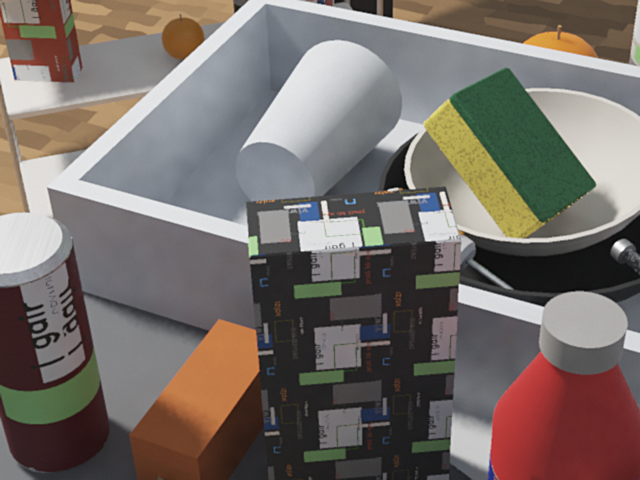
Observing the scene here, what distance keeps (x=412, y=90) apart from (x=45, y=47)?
0.976 meters

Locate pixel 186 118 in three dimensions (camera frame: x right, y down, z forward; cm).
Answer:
(-8.8, -8.0, 79.7)

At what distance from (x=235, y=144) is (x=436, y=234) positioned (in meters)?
0.373

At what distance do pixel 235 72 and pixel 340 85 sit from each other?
10.5cm

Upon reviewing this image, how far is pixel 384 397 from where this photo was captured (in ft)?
1.800

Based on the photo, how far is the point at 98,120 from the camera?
2.007 meters

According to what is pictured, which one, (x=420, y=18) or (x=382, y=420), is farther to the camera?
(x=420, y=18)

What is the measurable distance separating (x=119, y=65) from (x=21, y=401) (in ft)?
4.047

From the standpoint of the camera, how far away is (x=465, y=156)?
27.58 inches

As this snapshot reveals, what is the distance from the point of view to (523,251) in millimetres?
680

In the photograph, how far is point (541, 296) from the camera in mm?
643

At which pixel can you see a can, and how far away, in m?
(46, 350), 0.569 m

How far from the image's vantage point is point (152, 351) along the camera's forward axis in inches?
27.31

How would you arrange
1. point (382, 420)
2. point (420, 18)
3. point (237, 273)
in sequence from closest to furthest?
point (382, 420) < point (237, 273) < point (420, 18)

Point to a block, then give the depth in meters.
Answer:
(204,411), 0.599 meters

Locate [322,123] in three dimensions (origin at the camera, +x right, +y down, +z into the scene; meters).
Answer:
(0.002, -0.072, 0.749)

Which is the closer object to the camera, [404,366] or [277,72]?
[404,366]

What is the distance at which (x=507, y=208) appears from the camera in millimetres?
694

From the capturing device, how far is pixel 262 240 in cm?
49.9
